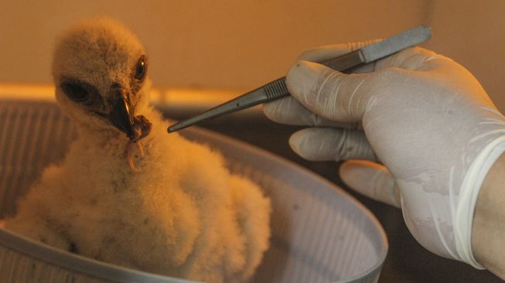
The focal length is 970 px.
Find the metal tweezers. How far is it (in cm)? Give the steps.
Position in the image: (335, 65)
Edges: (168, 130), (430, 30)
Span in the image = √((430 - 168)² + (130 - 30)²) = 280 px
Physical span ≈ 14.0 cm
Depth = focal length · physical span / span in the image = 970 · 14.0 / 280 = 48.5 cm
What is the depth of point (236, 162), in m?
0.613
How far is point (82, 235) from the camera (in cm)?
48.5
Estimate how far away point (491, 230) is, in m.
0.425
